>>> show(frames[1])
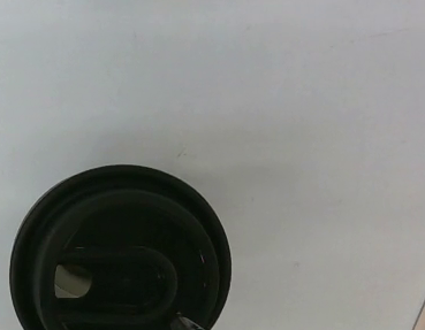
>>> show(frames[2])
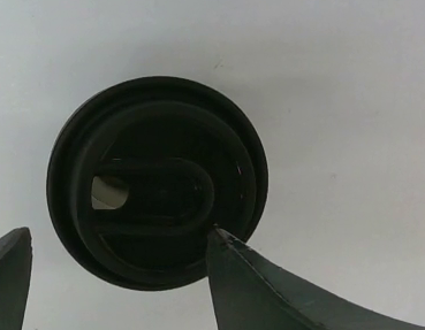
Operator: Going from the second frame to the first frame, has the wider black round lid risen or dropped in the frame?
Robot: dropped
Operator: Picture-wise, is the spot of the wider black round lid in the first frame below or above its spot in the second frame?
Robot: below
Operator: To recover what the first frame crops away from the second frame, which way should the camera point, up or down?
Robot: down
